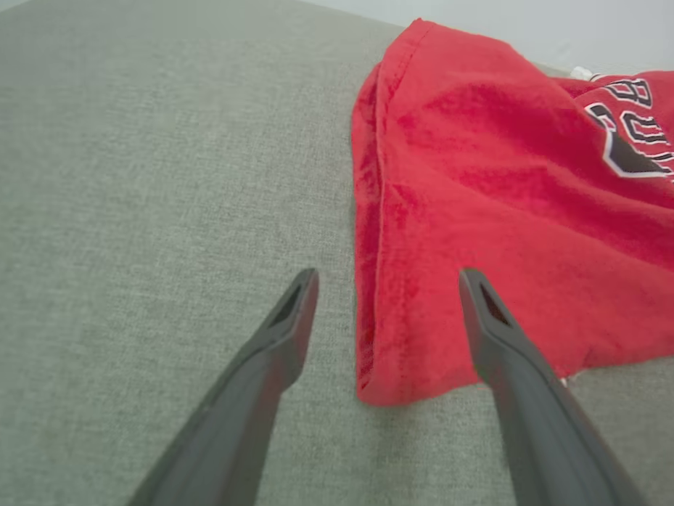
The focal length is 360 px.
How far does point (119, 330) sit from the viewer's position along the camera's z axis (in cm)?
12.1

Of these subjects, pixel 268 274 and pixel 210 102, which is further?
pixel 210 102

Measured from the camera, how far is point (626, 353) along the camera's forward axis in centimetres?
12.8

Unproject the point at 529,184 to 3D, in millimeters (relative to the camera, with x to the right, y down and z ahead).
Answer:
(98, -35, 169)

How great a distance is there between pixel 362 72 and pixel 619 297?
19.9cm

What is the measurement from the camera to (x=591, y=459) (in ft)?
0.166

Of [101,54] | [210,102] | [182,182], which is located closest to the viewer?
[182,182]

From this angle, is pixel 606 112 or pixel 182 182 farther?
pixel 606 112

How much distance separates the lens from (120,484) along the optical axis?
0.326ft

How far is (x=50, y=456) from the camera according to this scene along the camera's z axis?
0.333 ft

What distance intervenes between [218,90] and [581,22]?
0.581 m

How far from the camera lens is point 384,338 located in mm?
120

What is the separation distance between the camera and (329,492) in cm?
10.1

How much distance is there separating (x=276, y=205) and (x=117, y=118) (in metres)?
0.091

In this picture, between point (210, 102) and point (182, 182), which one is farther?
point (210, 102)

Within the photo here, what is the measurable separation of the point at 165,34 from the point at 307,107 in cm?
12.2

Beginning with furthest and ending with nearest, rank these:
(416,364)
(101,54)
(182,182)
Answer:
1. (101,54)
2. (182,182)
3. (416,364)

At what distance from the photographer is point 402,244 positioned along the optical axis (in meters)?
0.140

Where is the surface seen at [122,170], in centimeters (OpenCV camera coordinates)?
(-8.7, -3.4, 15.6)

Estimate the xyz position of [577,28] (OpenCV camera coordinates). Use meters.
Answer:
(0.367, -0.347, 0.483)

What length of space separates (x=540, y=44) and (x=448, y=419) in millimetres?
619

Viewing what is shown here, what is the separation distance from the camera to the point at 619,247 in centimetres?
15.6
